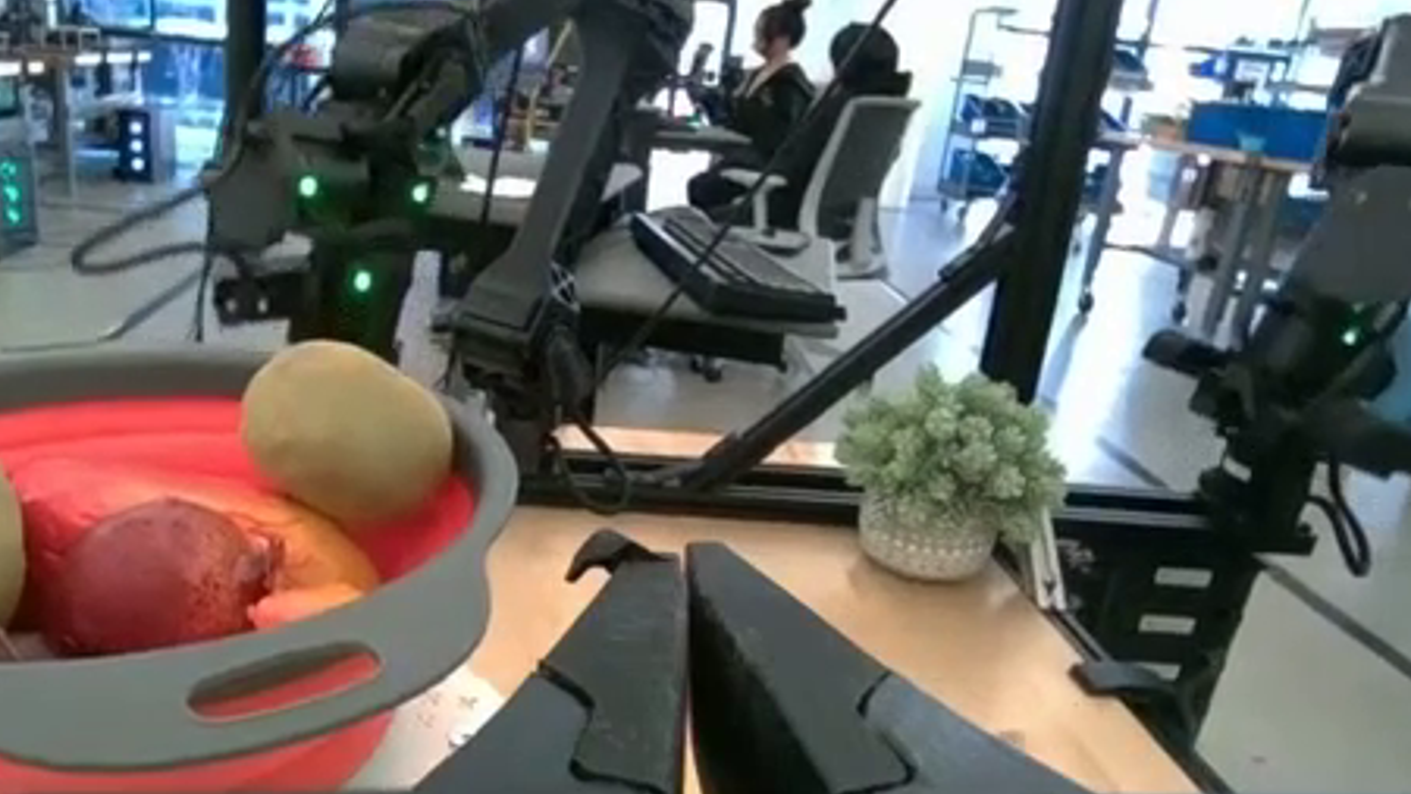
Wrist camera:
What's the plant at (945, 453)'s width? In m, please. Around 0.141 m across.
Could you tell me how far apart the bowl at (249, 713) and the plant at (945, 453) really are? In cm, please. That's roughly 55.8 cm.
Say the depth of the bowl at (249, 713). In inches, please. It's roughly 7.1 in from the lens.
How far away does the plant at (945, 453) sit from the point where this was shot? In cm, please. Somewhere near 65.3 cm.
